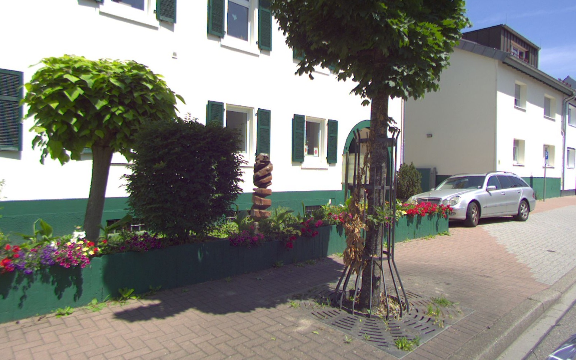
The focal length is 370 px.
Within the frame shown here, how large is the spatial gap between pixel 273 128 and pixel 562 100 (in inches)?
826

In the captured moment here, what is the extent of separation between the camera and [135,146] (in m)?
3.97

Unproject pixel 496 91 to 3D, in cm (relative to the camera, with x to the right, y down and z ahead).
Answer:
(945, -387, 1735)

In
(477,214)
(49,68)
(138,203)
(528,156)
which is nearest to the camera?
(138,203)

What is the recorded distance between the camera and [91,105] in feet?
16.3

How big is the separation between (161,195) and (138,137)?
70 centimetres

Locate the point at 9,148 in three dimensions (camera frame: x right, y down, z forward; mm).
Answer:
(-5460, -594, 6877)

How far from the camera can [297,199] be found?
12.4 meters

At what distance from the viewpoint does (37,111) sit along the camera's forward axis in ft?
16.5

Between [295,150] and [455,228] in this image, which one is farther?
[295,150]

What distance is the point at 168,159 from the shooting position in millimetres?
3858

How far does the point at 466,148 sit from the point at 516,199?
7.59 metres

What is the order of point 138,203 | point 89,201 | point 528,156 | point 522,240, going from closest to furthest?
point 138,203 → point 89,201 → point 522,240 → point 528,156

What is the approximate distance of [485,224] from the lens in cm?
1041

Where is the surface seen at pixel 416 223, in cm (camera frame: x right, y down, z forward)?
(264, 86, 779)

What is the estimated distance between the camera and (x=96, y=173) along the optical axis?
5.54 metres

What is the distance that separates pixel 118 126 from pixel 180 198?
190 cm

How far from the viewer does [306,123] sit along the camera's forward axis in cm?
1261

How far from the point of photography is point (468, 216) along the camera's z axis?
9.96 m

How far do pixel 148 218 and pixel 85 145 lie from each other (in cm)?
292

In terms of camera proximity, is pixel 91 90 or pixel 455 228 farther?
pixel 455 228

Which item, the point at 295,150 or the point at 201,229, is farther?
the point at 295,150

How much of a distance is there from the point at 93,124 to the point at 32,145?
2.79ft
